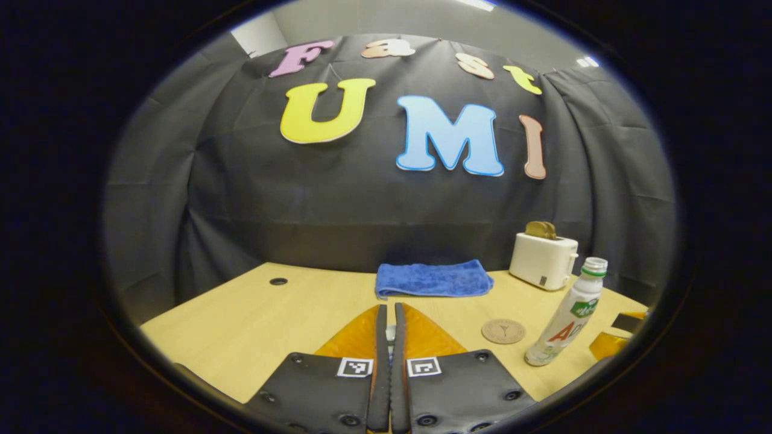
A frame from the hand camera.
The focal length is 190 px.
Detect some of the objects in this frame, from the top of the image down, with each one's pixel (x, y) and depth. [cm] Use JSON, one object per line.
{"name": "blue letter M", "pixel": [426, 120], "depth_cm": 57.9}
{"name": "yellow letter U", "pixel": [297, 125], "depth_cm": 55.7}
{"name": "blue towel", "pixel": [468, 278], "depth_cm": 51.1}
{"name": "round wooden coaster", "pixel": [500, 331], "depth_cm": 26.6}

